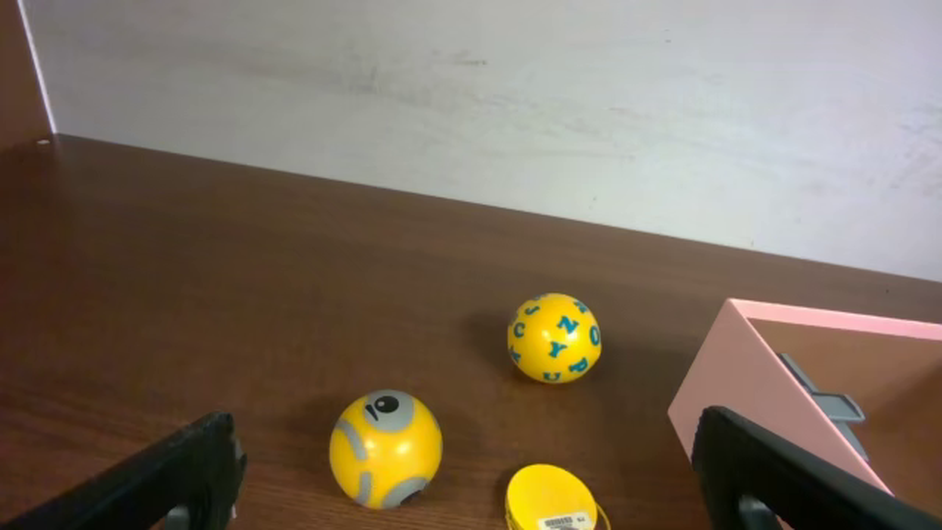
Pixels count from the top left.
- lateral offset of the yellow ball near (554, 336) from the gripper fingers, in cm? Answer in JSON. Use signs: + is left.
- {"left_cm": -5.4}
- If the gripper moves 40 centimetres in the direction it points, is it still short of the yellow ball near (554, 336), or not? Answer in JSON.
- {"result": false}
